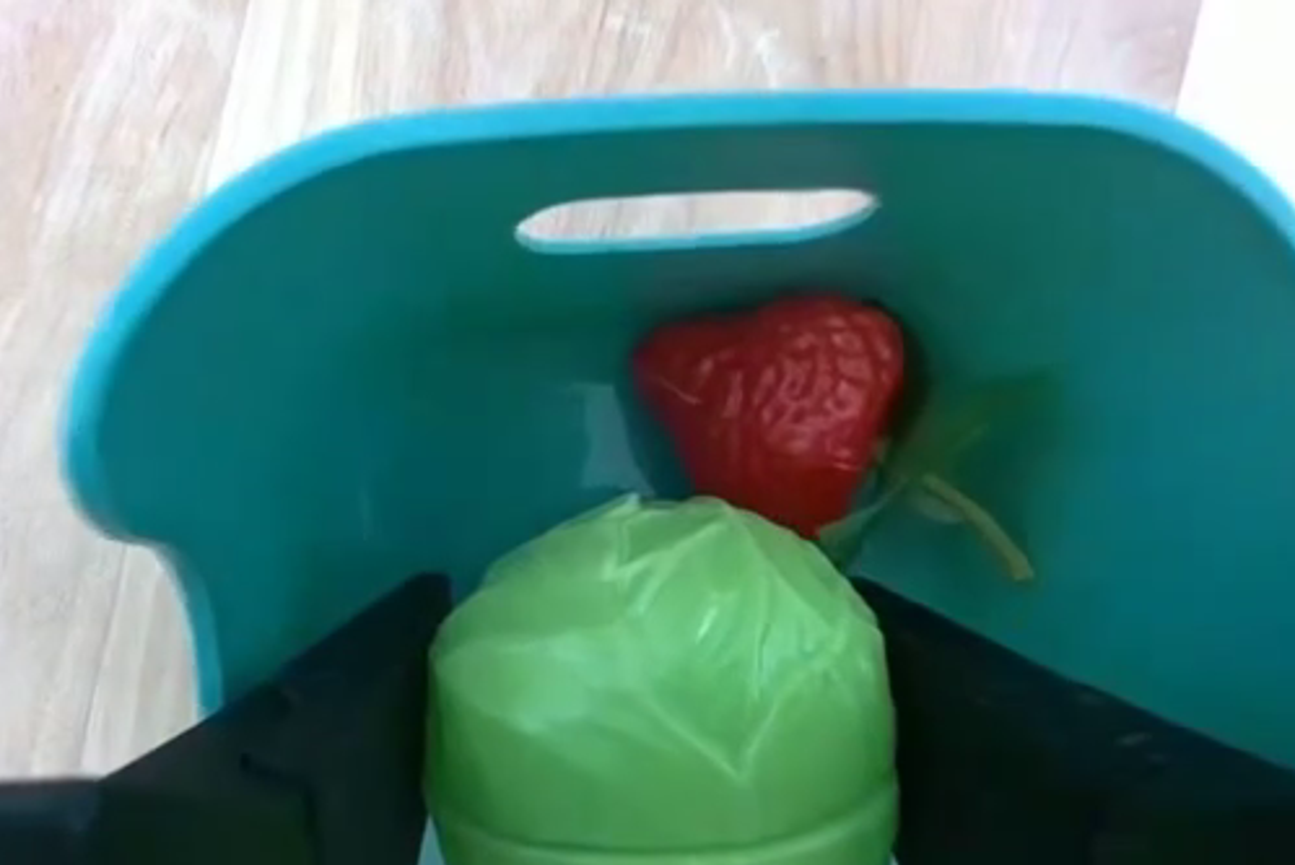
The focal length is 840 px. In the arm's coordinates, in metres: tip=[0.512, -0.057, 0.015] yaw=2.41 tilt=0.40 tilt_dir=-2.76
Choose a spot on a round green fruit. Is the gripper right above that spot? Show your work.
Round green fruit: pixel (655, 681)
Going straight down, the gripper lands at: (655, 622)
Gap right in the picture ~ -0.011 m
Gap up in the picture ~ 0.001 m
Picture right, in the arm's axes = (cos(yaw), sin(yaw)) = (cos(2.41), sin(2.41)) = (-0.744, 0.668)
Picture up, in the arm's axes = (-sin(yaw), cos(yaw)) = (-0.668, -0.744)
Move = gap right * picture right + gap up * picture up = -0.011 * (-0.744, 0.668) + 0.001 * (-0.668, -0.744) = (0.008, -0.008) m
Target = tip + move = (0.512, -0.057) + (0.008, -0.008) = (0.520, -0.065) m
Distance to move = sqrt(0.008**2 + (-0.008)**2) = 0.011 m
Lined up (within 0.02 m)? 0.011 < 0.02, so yes
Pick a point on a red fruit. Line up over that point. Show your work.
Red fruit: pixel (772, 406)
Going straight down, the gripper lands at: (655, 622)
Gap right in the picture ~ 0.010 m
Gap up in the picture ~ 0.026 m
Picture right, in the arm's axes = (cos(yaw), sin(yaw)) = (cos(2.41), sin(2.41)) = (-0.744, 0.668)
Picture up, in the arm's axes = (-sin(yaw), cos(yaw)) = (-0.668, -0.744)
Move = gap right * picture right + gap up * picture up = 0.010 * (-0.744, 0.668) + 0.026 * (-0.668, -0.744) = (-0.025, -0.013) m
Target = tip + move = (0.512, -0.057) + (-0.025, -0.013) = (0.487, -0.070) m
Distance to move = sqrt((-0.025)**2 + (-0.013)**2) = 0.028 m
Already lined up (within 0.02 m)? 0.028 >= 0.02, so no
